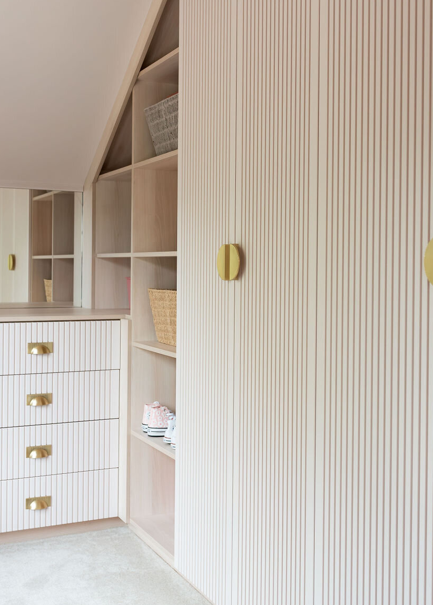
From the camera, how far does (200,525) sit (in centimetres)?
200

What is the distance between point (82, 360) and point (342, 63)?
5.12ft

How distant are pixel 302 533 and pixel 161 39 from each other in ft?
6.00

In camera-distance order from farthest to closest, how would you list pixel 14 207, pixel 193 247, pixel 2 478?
pixel 14 207
pixel 2 478
pixel 193 247

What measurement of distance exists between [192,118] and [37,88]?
80cm

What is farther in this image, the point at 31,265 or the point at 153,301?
the point at 31,265

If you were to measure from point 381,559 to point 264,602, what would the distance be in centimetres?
51

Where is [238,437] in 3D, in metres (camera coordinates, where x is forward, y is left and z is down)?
(1.79, -0.06, 0.37)

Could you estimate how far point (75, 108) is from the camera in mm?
2657

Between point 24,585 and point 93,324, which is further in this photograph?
point 93,324

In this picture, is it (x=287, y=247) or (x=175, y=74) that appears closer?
(x=287, y=247)

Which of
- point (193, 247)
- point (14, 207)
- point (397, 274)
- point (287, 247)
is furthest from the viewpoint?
point (14, 207)

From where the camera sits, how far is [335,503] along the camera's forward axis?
1.42 meters

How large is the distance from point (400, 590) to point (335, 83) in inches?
40.3

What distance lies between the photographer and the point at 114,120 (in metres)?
2.69

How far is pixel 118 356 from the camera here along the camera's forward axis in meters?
2.60

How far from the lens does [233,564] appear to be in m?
1.83

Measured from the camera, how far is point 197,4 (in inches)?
78.8

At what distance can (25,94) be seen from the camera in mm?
2508

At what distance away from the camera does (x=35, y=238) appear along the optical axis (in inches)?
116

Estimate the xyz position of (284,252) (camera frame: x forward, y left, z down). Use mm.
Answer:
(1585, -164, -121)

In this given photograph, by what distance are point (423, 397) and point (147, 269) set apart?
1554mm

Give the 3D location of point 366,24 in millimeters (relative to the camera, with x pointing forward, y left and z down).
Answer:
(1310, -299, -555)
